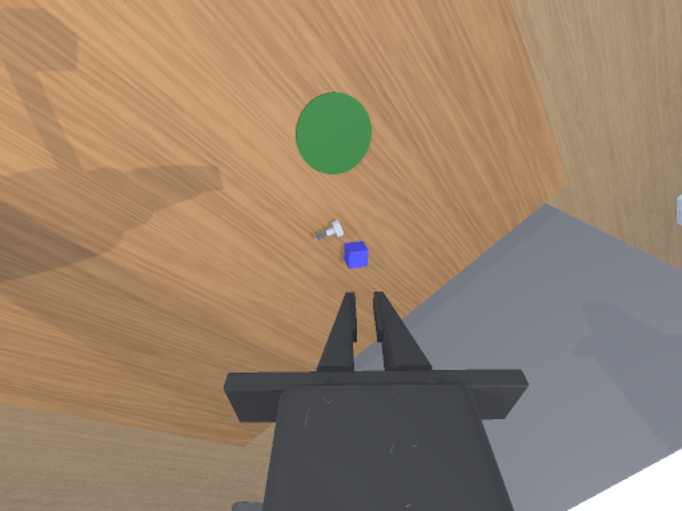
| viewer distance to the bolt near (331, 230) | 43.5 centimeters. |
| the coaster near (333, 133) depth | 37.2 centimeters. |
| camera-to-block near (356, 254) distance | 45.3 centimeters. |
| the spot at pixel (109, 409) z distance from camera | 53.6 centimeters. |
| true distance the spot at pixel (119, 248) to the bolt near (331, 230) | 27.7 centimeters. |
| the spot at pixel (420, 300) depth value | 59.8 centimeters. |
| depth reading for the spot at pixel (119, 248) | 38.3 centimeters. |
